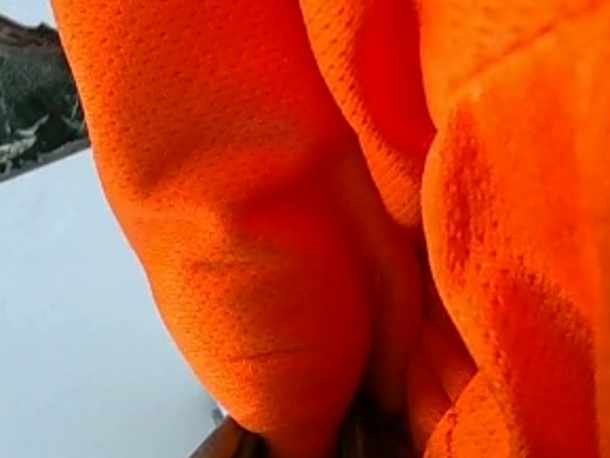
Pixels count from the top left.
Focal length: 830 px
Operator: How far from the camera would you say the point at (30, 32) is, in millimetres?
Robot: About 106 mm.
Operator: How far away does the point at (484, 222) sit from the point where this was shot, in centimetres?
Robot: About 7.4 cm.
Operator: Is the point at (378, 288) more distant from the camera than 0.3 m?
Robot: No.
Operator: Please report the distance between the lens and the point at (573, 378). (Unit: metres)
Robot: About 0.072 m.
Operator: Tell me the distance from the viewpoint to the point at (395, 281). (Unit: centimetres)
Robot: About 11.1 cm.
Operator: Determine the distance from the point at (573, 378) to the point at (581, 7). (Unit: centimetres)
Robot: About 3.1 cm.
